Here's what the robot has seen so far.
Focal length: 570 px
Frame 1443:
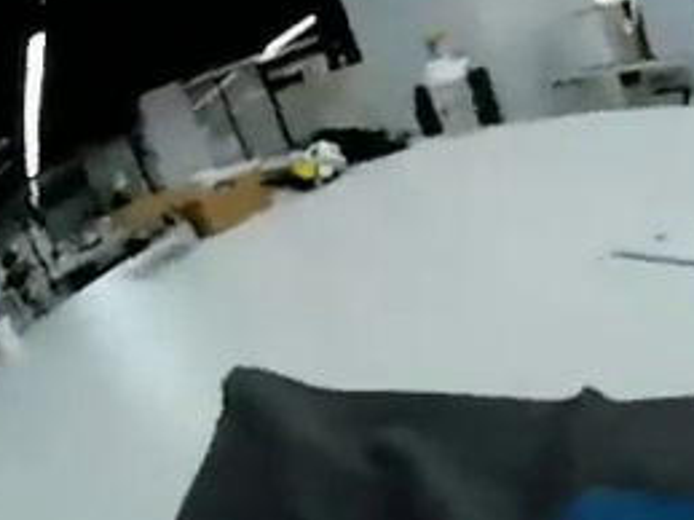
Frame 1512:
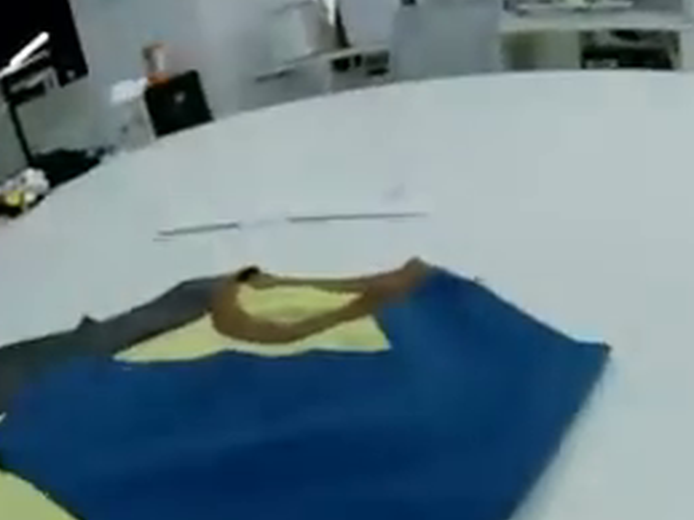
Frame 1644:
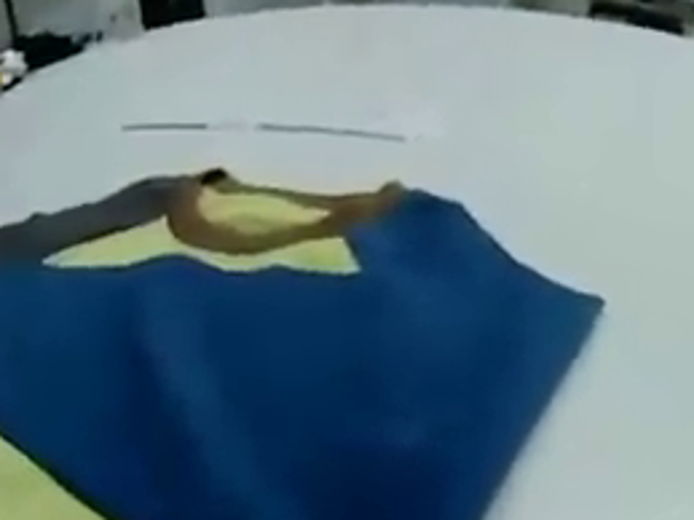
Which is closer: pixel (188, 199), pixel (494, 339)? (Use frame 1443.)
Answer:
Pixel (494, 339), by the look of it.
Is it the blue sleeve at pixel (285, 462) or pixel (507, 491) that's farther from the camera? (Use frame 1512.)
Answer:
The blue sleeve at pixel (285, 462).
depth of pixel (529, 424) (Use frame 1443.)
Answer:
It's roughly 21.7 cm from the lens.
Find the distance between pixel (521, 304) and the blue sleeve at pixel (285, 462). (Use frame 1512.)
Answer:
Somewhere around 13.3 cm.
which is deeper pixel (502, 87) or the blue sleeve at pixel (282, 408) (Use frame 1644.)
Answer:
Pixel (502, 87) is further.
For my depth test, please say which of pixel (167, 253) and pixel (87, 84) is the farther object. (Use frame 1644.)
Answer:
It would be pixel (87, 84).
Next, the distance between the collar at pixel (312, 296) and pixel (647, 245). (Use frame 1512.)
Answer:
About 18.6 cm apart.
